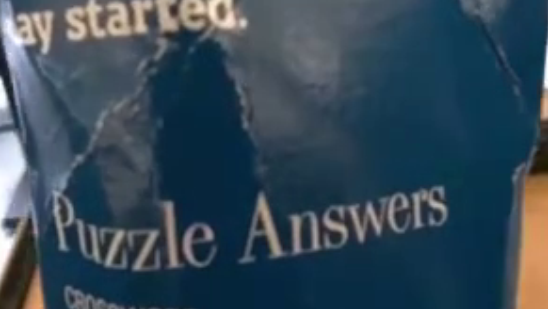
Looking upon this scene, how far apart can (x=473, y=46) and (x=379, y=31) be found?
0.010m

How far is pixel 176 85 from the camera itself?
0.048 meters

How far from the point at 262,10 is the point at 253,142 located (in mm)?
10

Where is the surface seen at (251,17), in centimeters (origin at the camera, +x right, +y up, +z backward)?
(-0.2, 1.0, -4.8)

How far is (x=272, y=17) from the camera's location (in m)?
0.049

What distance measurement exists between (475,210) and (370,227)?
0.039 feet

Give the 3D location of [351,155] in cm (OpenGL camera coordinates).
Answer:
(0.6, 0.0, -5.2)

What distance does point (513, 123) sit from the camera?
61 millimetres

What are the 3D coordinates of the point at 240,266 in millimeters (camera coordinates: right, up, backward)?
(-3, -9, -51)

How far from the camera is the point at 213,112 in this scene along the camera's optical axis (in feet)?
0.159

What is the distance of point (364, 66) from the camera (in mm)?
52

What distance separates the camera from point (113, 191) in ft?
0.160

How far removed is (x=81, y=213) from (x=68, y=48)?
14mm

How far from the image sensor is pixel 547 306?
1.646 ft

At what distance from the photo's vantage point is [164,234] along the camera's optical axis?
0.162 ft

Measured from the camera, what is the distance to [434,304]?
0.193ft

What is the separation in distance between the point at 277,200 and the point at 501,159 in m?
0.024
